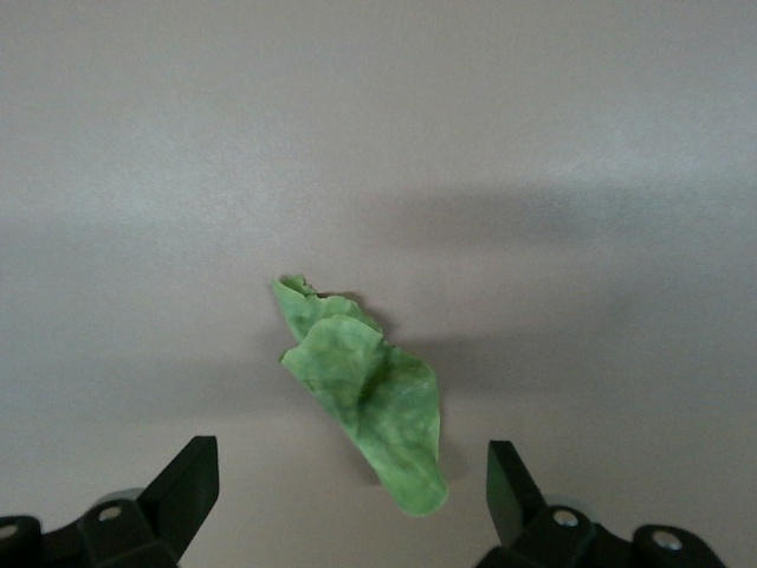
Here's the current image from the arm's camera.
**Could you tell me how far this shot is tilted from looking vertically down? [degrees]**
9

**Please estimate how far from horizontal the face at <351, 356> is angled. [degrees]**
24

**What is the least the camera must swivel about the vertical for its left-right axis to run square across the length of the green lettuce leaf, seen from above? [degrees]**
36

